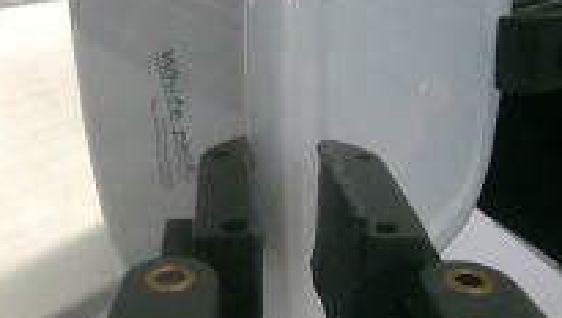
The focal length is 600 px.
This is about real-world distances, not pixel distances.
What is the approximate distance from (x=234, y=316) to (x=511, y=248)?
56.5 cm

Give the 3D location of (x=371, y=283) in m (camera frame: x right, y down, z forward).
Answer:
(0.013, 0.018, 0.084)

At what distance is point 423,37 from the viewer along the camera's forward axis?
0.18m

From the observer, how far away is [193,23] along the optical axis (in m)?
0.14

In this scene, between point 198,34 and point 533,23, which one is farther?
point 533,23

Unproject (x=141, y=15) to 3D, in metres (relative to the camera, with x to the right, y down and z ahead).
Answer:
(-0.035, -0.036, 0.152)

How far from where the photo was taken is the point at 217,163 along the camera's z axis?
104 mm

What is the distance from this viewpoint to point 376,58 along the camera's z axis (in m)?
0.17

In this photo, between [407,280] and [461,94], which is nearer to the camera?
[407,280]

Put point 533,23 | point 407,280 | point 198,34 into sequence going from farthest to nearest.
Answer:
point 533,23
point 198,34
point 407,280

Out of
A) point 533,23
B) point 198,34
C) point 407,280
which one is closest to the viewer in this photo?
point 407,280

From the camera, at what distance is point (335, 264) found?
0.09 meters

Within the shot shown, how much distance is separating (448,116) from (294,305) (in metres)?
0.10

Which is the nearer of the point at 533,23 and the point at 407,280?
the point at 407,280

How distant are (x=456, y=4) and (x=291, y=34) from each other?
8.9cm

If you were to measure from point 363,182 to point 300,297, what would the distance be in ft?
0.13

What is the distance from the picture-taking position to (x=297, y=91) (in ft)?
0.39

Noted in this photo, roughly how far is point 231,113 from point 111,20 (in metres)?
0.05

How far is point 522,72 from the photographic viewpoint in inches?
7.31

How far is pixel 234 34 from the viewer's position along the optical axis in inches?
5.28

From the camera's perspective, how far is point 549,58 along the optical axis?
18.2 cm

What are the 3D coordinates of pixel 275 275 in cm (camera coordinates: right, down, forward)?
(-0.1, 2.5, 12.5)

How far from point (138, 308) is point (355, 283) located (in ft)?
0.10
